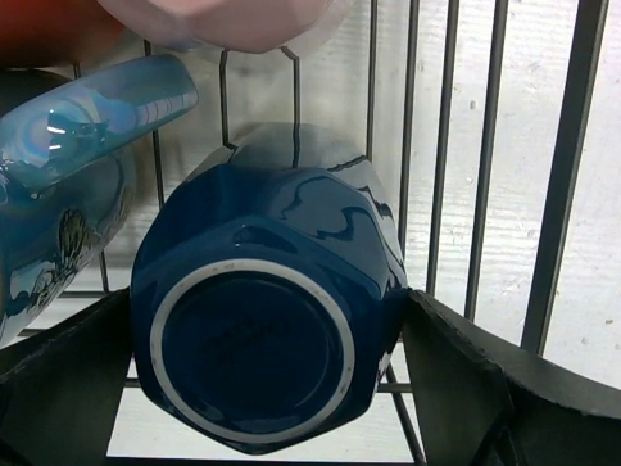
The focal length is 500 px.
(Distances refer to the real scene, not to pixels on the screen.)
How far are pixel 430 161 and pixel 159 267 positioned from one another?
0.159 metres

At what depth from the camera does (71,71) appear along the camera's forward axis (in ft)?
0.704

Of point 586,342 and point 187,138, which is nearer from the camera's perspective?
point 187,138

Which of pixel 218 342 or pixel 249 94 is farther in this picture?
pixel 249 94

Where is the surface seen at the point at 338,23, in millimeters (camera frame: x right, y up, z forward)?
(11, 88, 212)

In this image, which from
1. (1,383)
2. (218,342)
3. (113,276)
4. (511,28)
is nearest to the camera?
(1,383)

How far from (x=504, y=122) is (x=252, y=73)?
11.6 cm

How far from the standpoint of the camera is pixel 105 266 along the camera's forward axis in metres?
0.250

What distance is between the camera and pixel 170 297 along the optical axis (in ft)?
0.358

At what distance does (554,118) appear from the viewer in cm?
22.9

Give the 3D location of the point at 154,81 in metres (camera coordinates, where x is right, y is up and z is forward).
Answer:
(-0.042, 0.041, 0.133)

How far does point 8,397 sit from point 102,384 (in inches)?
1.57

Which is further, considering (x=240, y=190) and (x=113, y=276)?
(x=113, y=276)

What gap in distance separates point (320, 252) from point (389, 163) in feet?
0.439

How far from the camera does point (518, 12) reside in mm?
216

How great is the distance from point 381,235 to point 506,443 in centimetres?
7.0

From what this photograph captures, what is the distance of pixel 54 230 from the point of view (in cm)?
13.2

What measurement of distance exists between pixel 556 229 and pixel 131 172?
0.165 metres

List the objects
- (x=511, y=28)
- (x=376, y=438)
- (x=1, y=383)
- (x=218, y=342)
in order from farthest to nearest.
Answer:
(x=376, y=438), (x=511, y=28), (x=218, y=342), (x=1, y=383)

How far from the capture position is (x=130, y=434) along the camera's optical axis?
0.284 metres

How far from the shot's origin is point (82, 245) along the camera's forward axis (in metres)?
0.156

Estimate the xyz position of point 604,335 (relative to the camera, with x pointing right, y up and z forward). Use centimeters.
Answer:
(15.3, -5.3, 26.3)

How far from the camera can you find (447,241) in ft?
0.811
